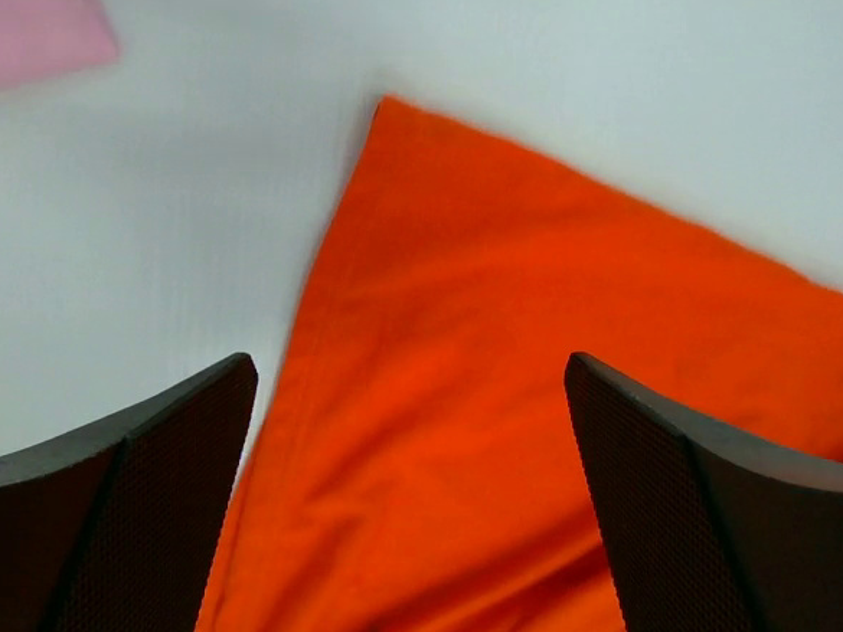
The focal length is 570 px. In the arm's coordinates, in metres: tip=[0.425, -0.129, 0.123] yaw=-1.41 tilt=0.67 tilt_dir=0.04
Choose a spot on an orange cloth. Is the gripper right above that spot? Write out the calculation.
Orange cloth: at (414, 498)
Going straight down, the gripper lands at: (389, 281)
Offset right in the image: about 0.011 m
Offset up in the image: about -0.110 m
Image right, in the arm's axes = (cos(yaw), sin(yaw)) = (cos(-1.41), sin(-1.41)) = (0.160, -0.987)
Image up, in the arm's axes = (-sin(yaw), cos(yaw)) = (0.987, 0.160)
Move = offset right * image right + offset up * image up = 0.011 * (0.160, -0.987) + (-0.110) * (0.987, 0.160) = (-0.107, -0.028) m
Target = tip + move = (0.425, -0.129) + (-0.107, -0.028) = (0.318, -0.157) m
Length of the move = sqrt((-0.107)^2 + (-0.028)^2) = 0.111 m
Lined up (within 0.02 m)? 0.111 >= 0.02, so no
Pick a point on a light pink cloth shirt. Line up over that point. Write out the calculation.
Light pink cloth shirt: at (29, 20)
Going straight down, the gripper lands at: (389, 281)
Offset right in the image: about -0.137 m
Offset up in the image: about 0.106 m
Image right, in the arm's axes = (cos(yaw), sin(yaw)) = (cos(-1.41), sin(-1.41)) = (0.160, -0.987)
Image up, in the arm's axes = (-sin(yaw), cos(yaw)) = (0.987, 0.160)
Move = offset right * image right + offset up * image up = -0.137 * (0.160, -0.987) + 0.106 * (0.987, 0.160) = (0.083, 0.152) m
Target = tip + move = (0.425, -0.129) + (0.083, 0.152) = (0.508, 0.023) m
Length of the move = sqrt(0.083^2 + 0.152^2) = 0.173 m
Lined up to begin with (within 0.02 m)? 0.173 >= 0.02, so no
